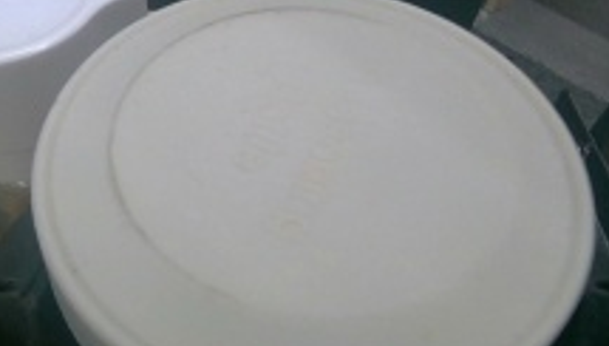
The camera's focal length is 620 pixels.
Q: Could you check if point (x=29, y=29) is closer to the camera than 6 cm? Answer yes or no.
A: No.
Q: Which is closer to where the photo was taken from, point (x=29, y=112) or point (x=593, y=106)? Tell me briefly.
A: Pretty sure it's point (x=29, y=112).
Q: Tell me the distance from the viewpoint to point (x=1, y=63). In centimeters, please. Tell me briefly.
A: It's roughly 13 cm from the lens.
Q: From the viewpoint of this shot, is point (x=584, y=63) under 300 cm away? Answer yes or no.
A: Yes.
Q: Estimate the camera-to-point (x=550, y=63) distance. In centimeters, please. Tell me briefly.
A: That's 145 cm.
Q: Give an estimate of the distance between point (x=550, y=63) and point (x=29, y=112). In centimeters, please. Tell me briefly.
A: About 145 cm.
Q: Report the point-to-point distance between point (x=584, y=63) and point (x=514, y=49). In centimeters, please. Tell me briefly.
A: Looks like 15 cm.
